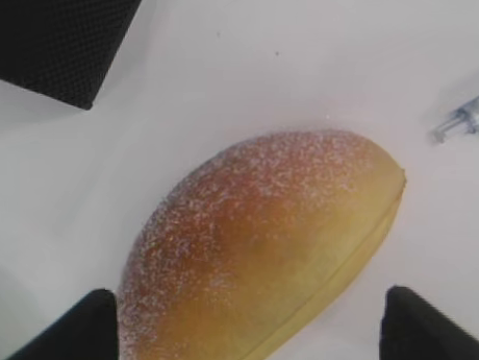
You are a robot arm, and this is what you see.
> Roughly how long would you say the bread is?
It comes to about 10.4 centimeters.
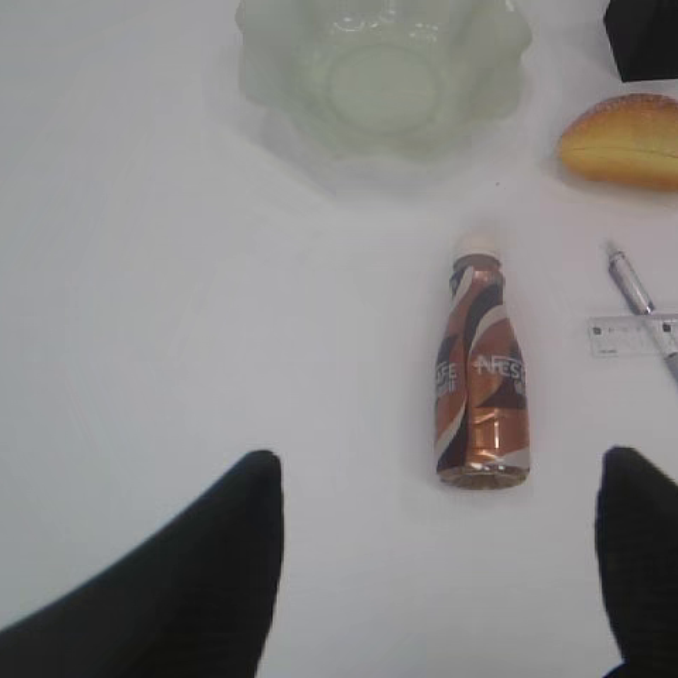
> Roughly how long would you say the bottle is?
It comes to about 15.4 centimeters.
